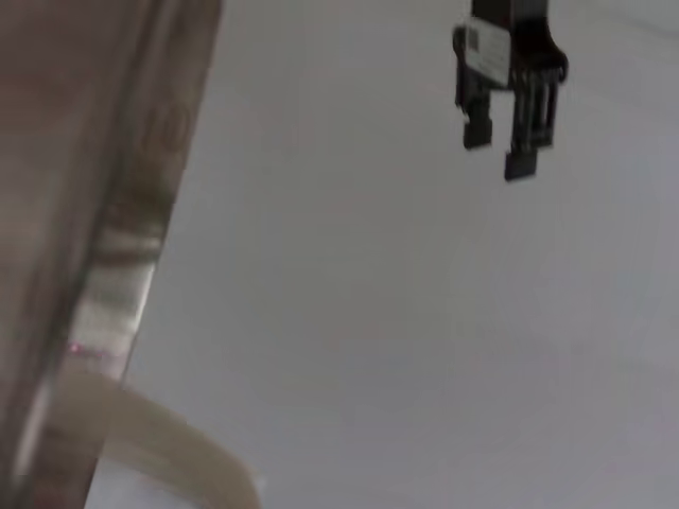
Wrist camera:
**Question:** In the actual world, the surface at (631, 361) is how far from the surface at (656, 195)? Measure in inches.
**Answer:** 6.1 inches.

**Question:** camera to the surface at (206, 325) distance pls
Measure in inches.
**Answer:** 17.0 inches.

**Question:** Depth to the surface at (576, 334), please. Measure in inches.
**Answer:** 19.7 inches.

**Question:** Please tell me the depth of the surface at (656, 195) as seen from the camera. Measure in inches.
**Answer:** 22.2 inches.

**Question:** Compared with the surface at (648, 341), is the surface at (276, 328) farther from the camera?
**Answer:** Nope.

